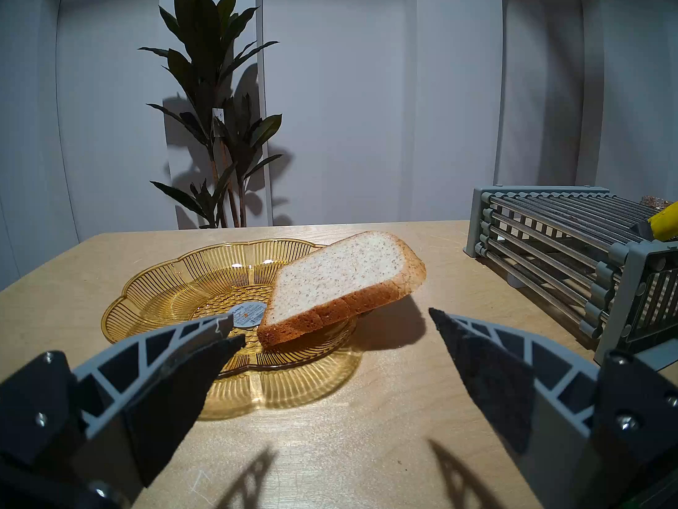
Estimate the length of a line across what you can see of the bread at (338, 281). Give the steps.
Real span ≈ 12.8 cm
Endpoints: (267, 308), (414, 253)
Apparent span = √((414 − 267)² + (308 − 253)²) = 157 px
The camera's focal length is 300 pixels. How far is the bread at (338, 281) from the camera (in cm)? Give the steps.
Distance = focal length × real span / apparent span = 300 × 12.8 / 157 = 24.5 cm
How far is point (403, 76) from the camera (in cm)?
163.8
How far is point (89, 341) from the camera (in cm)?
22.0
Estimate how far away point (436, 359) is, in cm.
20.6
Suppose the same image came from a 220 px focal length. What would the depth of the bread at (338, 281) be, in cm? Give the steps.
Distance = focal length × real span / apparent span = 220 × 12.8 / 157 = 17.9 cm
